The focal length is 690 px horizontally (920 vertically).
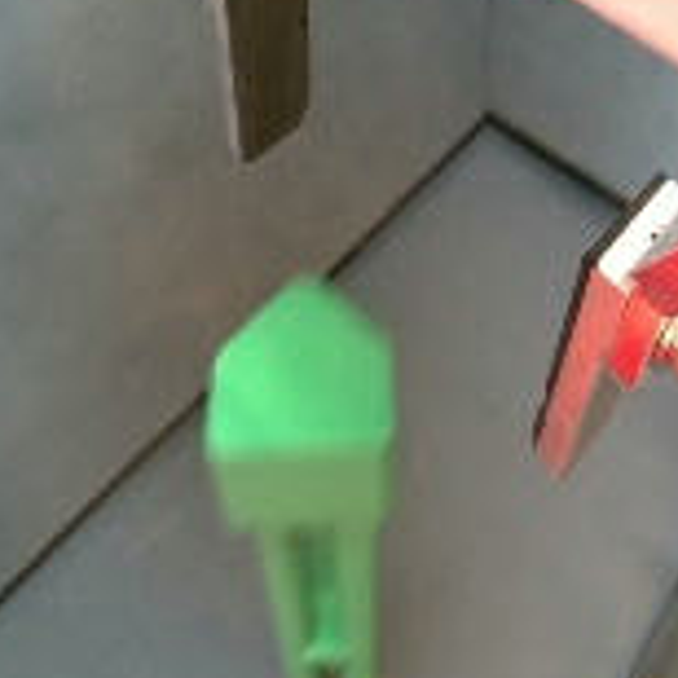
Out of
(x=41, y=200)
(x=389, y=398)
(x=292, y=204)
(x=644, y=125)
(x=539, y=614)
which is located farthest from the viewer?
(x=644, y=125)

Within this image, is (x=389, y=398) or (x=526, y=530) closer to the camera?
(x=389, y=398)

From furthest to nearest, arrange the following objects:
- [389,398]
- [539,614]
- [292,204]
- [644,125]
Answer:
[644,125] > [292,204] > [539,614] > [389,398]

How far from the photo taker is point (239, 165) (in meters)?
0.349

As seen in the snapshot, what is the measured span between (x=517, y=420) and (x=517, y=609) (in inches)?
2.92

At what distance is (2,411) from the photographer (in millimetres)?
290

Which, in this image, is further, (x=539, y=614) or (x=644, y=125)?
(x=644, y=125)

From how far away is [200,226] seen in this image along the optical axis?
1.106ft

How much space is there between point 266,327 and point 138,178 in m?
0.186

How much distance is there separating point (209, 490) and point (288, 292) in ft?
0.549

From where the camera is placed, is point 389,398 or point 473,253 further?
point 473,253

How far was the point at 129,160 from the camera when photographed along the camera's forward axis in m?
0.321

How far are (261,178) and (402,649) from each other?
187mm

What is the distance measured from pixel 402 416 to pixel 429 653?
9.1cm

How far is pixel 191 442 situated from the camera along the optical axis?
32.9 centimetres

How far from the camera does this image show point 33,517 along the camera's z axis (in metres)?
0.295

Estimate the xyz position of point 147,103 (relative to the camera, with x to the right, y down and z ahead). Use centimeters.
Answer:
(-8.8, -8.1, 32.6)

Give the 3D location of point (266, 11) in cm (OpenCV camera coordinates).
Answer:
(-1.3, -4.6, 13.2)

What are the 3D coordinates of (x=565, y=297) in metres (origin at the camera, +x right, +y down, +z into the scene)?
(0.121, -0.017, 0.368)

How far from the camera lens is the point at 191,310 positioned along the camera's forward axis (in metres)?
0.334

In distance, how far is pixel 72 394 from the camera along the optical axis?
304 millimetres

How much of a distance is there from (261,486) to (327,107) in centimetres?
25.2

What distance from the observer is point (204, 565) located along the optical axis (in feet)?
0.973
